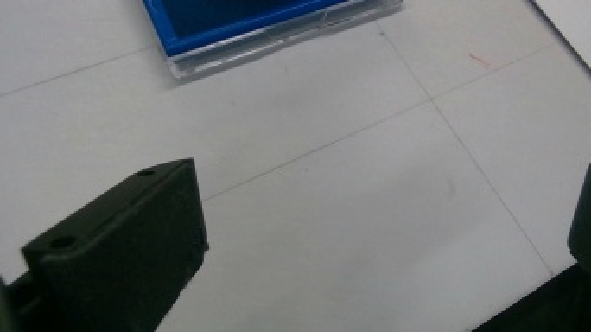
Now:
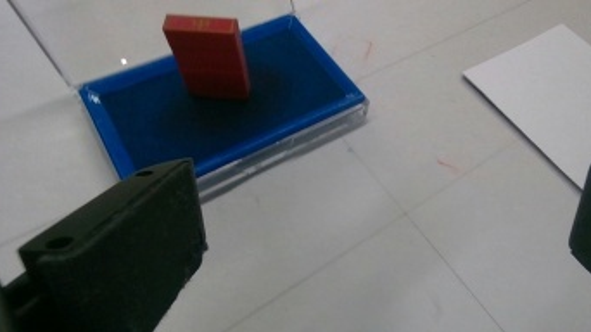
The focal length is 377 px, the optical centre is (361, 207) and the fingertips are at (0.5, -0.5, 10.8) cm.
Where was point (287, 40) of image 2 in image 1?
out of view
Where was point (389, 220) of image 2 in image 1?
[414, 103]
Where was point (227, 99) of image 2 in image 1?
out of view
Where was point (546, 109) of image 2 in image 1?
out of view
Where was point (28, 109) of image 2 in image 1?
out of view
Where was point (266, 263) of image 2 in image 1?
[291, 128]
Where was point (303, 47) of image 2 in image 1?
out of view
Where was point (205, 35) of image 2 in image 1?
out of view
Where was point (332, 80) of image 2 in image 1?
out of view
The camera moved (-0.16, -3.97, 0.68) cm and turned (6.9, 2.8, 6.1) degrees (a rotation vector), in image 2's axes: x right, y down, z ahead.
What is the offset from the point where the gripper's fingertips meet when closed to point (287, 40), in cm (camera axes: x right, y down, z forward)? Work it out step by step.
Same point in image 1: out of view, so can't triangulate
Estimated depth ≈ 23.4 cm
Right of the camera = (x - centre x) × depth / focal length = (287 - 361) × 23.4 / 377 = -4.6 cm
Down from the camera = (y - centre y) × depth / focal length = (40 - 207) × 23.4 / 377 = -10.4 cm
Offset = (right, down, depth) - fingertips = (-4.6, -10.4, 23.4) - (0.5, -0.5, 10.8) = (-5.1, -9.9, 12.6) cm
Between the fingers? no
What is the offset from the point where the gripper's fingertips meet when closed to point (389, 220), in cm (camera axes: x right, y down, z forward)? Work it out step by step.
Same point in image 1: (414, 103)
Lens distortion: small
Corrected for the turn = (414, 103) rotated by (-6.9, -2.8, -6.1) degrees = (386, 147)
Disparity in y = 147 - 220 = -73 px
Pixels from centre = 147 - 207 = -60 px
Depth = (focal length × move down - pixels from centre × move ahead) / disparity = (377 × (-3.97) - (-60) × 0.68) / (-73) = (-1496.69 - (-40.8)) / (-73) = -1455.89 / (-73) = 19.9 cm
Right of the camera = (x - centre x) × depth / focal length = (389 - 361) × 19.9 / 377 = 1.5 cm
Down from the camera = (y - centre y) × depth / focal length = (220 - 207) × 19.9 / 377 = 0.7 cm
Offset = (right, down, depth) - fingertips = (1.5, 0.7, 19.9) - (0.5, -0.5, 10.8) = (1.0, 1.2, 9.1) cm
Between the fingers? no
